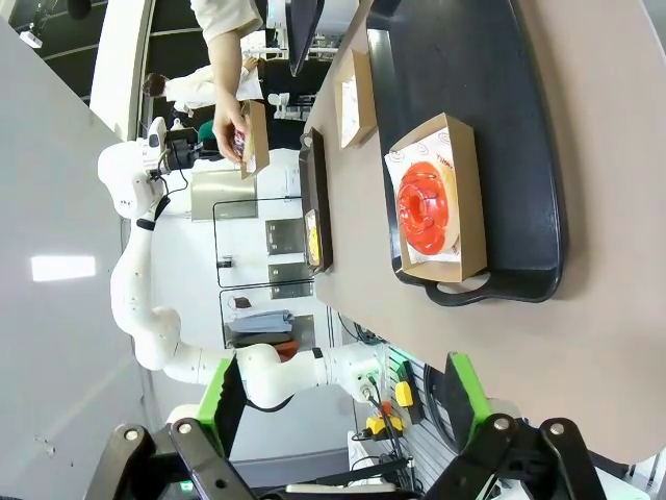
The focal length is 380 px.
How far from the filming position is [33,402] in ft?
5.716

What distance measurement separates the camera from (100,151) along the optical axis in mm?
3113

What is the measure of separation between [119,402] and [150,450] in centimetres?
384.9

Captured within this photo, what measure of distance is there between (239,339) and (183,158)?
3.732 meters

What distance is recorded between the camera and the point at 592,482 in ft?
0.203

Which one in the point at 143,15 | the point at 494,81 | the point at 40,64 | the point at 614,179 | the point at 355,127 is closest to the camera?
the point at 614,179

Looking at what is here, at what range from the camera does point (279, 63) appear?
2340 millimetres

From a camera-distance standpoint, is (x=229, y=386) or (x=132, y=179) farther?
(x=132, y=179)

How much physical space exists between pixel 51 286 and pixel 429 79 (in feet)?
9.472

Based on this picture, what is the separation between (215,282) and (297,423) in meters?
1.917

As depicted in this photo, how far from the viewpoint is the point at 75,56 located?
312.4 centimetres

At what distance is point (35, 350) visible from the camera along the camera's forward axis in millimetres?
1895

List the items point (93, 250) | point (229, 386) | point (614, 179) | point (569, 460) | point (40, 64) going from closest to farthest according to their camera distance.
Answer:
1. point (569, 460)
2. point (229, 386)
3. point (614, 179)
4. point (40, 64)
5. point (93, 250)

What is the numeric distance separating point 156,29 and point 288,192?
2.688 m

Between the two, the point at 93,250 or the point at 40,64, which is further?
the point at 93,250

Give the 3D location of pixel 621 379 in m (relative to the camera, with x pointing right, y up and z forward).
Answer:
(0.175, -0.074, 0.178)

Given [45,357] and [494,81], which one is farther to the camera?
[45,357]

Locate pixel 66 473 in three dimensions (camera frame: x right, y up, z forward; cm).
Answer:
(-193.2, -152.3, 185.8)

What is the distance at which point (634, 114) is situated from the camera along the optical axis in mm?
155

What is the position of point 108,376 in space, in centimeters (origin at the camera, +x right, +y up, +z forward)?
(-212.5, -109.0, 293.4)

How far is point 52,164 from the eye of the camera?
224.3cm

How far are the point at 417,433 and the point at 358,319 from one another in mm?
341

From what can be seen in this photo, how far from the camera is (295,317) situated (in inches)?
172.78
